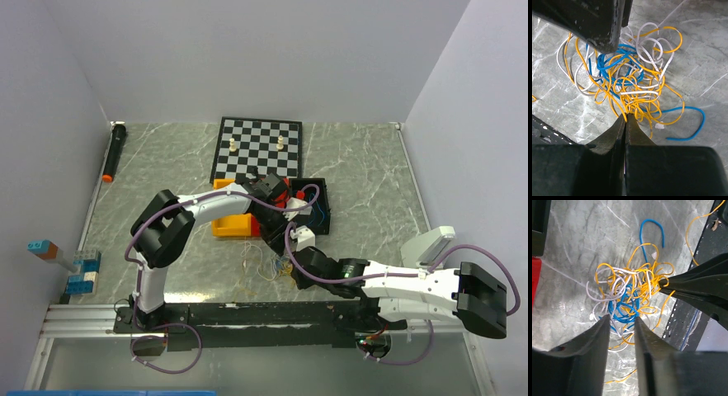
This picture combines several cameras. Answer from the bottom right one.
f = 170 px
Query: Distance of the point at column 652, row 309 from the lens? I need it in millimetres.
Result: Approx. 238 millimetres
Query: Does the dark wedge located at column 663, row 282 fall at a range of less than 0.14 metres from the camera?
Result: No
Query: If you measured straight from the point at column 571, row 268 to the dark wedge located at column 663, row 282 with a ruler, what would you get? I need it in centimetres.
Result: Approx. 10 centimetres
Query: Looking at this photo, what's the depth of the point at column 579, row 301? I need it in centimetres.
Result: Approx. 17 centimetres
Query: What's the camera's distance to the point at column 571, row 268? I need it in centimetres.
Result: Approx. 16 centimetres
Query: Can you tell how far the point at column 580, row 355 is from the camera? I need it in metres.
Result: Approx. 0.06 metres
